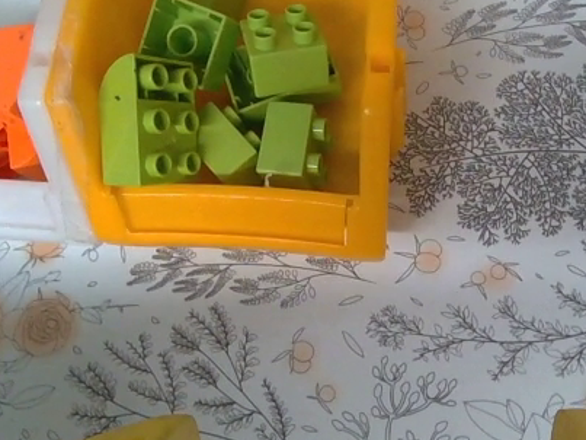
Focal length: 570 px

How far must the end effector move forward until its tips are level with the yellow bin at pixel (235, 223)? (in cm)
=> 13.2
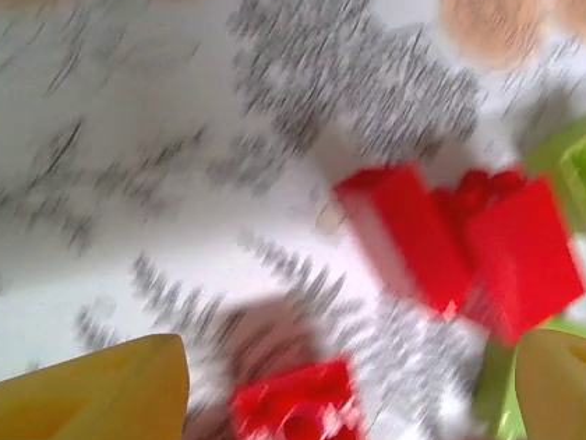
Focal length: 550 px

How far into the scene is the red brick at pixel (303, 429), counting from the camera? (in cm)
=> 14.2
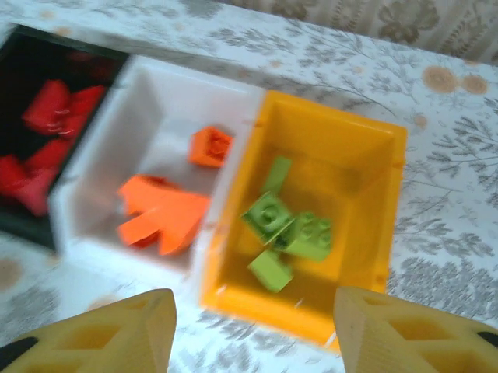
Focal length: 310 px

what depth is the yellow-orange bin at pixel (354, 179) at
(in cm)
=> 30.8
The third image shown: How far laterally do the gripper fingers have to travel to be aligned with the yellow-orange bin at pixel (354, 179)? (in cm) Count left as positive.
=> -10.5
